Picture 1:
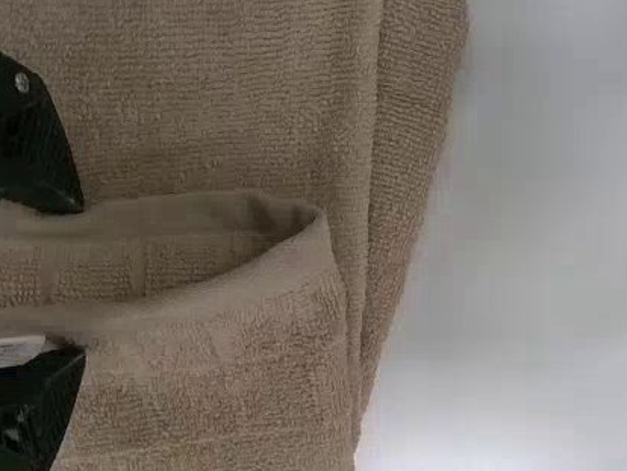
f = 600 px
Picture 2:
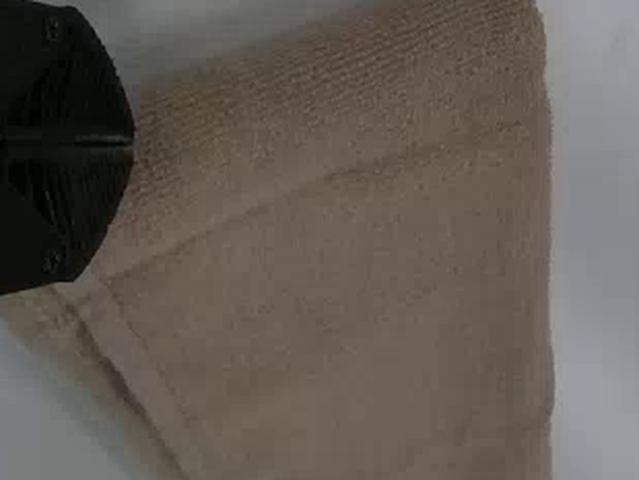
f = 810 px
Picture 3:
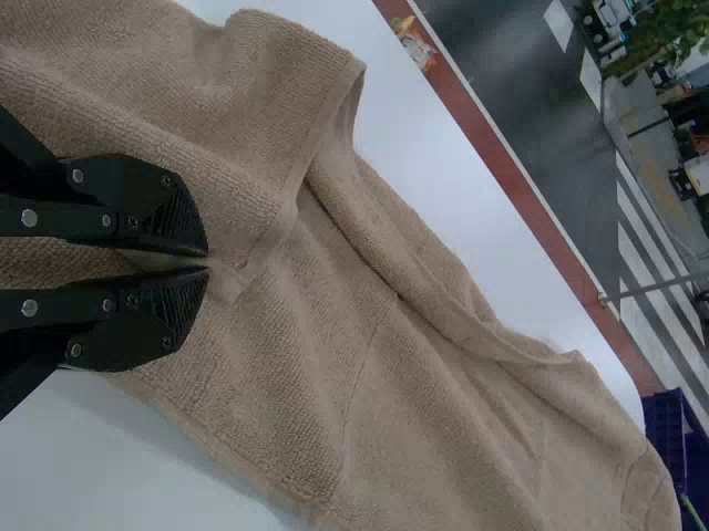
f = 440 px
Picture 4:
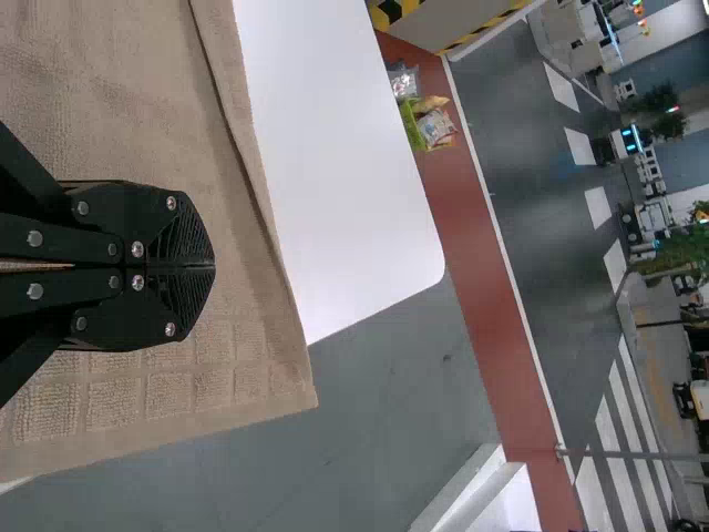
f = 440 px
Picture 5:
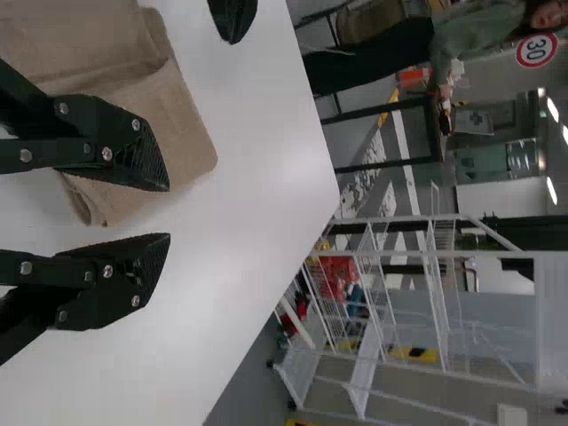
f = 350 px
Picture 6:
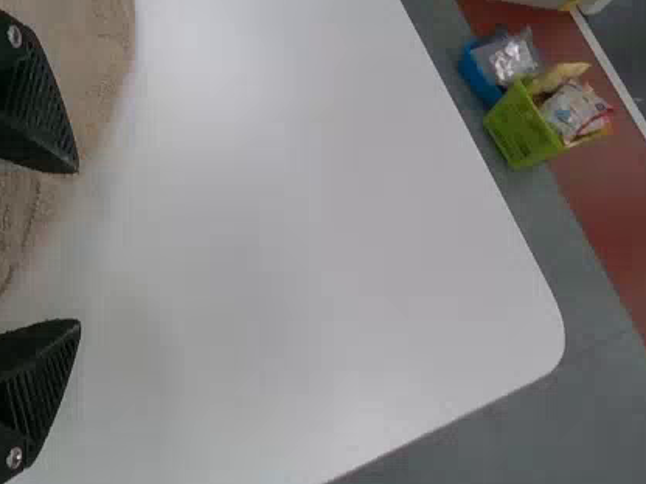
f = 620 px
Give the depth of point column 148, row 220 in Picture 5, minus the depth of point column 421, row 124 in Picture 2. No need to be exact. 16 cm
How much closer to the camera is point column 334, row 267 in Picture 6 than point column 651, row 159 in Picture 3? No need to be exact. 668 cm
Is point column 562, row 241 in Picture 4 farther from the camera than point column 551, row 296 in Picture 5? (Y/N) Y
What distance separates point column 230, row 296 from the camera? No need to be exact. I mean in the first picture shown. 21 cm
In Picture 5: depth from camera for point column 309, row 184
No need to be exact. 76 cm
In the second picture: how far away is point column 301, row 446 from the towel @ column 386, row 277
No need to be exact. 9 cm
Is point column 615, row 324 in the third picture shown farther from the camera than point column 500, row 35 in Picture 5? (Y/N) Y
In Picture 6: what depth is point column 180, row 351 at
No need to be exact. 23 cm
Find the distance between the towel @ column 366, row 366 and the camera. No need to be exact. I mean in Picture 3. 25 cm
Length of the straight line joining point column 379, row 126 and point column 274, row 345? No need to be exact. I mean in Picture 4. 30 cm
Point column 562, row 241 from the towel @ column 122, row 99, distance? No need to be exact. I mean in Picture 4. 465 cm
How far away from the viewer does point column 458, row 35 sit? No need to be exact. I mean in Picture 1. 24 cm
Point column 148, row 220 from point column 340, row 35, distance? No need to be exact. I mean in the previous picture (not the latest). 230 cm
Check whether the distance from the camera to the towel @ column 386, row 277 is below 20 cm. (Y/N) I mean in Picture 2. N
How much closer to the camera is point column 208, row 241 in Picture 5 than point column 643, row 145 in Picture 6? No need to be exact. 211 cm
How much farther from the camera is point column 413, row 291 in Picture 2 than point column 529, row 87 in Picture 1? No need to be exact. 4 cm
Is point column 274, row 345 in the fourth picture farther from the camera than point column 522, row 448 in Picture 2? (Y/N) N
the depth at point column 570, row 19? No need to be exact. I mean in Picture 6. 277 cm
